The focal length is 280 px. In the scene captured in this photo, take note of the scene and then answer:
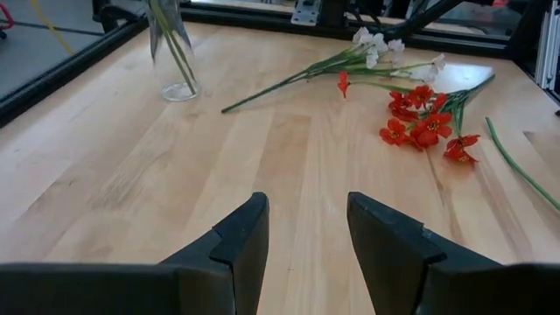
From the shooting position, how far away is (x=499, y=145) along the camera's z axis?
34.6cm

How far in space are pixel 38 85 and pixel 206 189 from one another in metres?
0.285

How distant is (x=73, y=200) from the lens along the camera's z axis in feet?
0.844

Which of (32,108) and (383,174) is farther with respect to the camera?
(32,108)

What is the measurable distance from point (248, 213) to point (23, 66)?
2979 millimetres

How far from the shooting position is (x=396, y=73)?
0.461 meters

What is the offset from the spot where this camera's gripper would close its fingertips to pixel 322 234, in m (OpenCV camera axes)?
(0.025, 0.045, 0.138)

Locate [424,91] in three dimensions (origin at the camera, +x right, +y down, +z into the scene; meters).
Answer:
(0.185, -0.090, 0.366)

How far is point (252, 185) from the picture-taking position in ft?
0.932

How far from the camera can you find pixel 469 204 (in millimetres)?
279

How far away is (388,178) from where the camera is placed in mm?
300

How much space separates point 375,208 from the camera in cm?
8.9

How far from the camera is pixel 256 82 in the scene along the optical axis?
0.429 metres

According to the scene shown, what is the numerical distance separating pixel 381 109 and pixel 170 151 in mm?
282

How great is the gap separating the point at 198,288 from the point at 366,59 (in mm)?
490

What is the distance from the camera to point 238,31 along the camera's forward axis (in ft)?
1.869

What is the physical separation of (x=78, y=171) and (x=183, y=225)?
0.133m

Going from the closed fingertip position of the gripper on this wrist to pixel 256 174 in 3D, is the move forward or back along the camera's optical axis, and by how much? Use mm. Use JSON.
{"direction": "forward", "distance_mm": 185}

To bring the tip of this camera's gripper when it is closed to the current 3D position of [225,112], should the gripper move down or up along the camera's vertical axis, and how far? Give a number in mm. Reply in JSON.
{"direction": "up", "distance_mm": 82}

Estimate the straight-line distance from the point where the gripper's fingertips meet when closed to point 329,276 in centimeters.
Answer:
13.4

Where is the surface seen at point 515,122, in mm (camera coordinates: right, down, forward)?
(326, -54, 391)

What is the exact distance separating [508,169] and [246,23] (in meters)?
0.517

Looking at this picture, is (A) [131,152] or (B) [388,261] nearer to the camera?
(B) [388,261]

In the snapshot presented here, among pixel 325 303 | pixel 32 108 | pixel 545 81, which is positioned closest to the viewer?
pixel 325 303

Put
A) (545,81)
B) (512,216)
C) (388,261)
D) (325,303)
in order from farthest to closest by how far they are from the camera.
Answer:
(545,81) → (512,216) → (325,303) → (388,261)

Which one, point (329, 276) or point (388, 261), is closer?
point (388, 261)

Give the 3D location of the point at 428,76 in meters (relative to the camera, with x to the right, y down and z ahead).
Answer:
(0.242, -0.139, 0.466)
